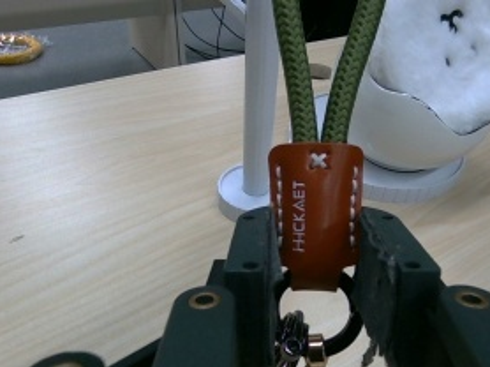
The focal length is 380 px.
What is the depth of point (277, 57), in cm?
22.6
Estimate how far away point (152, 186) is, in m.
0.304
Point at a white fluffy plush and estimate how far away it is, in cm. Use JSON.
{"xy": [457, 60], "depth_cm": 27.9}
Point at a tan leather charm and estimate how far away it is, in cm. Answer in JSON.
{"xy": [314, 168], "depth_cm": 8.5}
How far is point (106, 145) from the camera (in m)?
0.336
